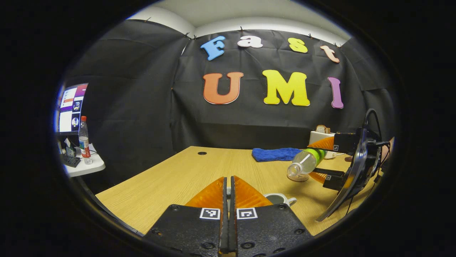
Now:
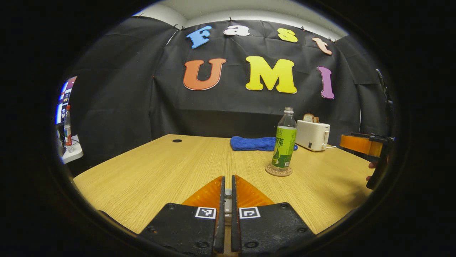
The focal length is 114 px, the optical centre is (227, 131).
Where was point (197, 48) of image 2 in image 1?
[214, 60]
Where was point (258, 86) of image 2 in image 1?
[275, 101]
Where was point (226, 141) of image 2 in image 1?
[248, 153]
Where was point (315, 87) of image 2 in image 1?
[326, 99]
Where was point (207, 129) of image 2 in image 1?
[229, 141]
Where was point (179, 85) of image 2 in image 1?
[199, 98]
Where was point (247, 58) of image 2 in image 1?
[263, 72]
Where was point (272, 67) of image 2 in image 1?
[287, 81]
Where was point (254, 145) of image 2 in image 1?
[275, 156]
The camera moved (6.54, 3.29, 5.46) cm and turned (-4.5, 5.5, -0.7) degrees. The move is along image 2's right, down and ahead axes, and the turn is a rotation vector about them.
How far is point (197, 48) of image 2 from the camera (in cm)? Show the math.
Same point in image 1: (214, 60)
Lens distortion: too large to triangulate
Depth by eye ≈ 65.9 cm
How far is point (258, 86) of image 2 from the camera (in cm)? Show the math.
Same point in image 1: (275, 101)
Lens distortion: too large to triangulate
Depth by eye ≈ 63.9 cm
